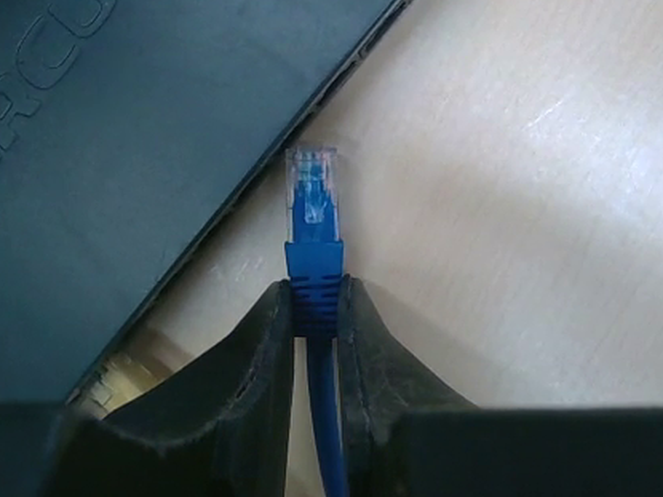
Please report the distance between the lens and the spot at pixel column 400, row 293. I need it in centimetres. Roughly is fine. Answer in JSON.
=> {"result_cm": 16}
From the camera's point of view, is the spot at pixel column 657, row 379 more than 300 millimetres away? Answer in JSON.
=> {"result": false}
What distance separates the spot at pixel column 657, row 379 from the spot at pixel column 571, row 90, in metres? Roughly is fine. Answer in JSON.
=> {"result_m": 0.07}
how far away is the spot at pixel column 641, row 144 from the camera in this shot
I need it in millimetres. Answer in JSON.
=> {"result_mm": 144}
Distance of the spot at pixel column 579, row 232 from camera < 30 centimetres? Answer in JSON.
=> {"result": true}
